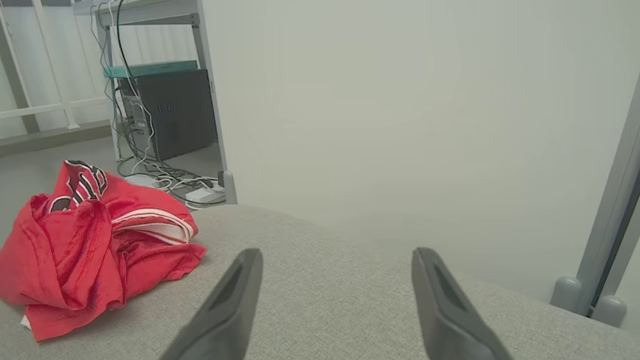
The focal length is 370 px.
distance from camera to the spot at [336, 3]:
31.0 inches
depth gap the spot at [351, 70] vs the spot at [133, 305]:
17.3 inches
depth to the spot at [297, 325]:
12.7 inches
the spot at [255, 4] depth:
37.2 inches
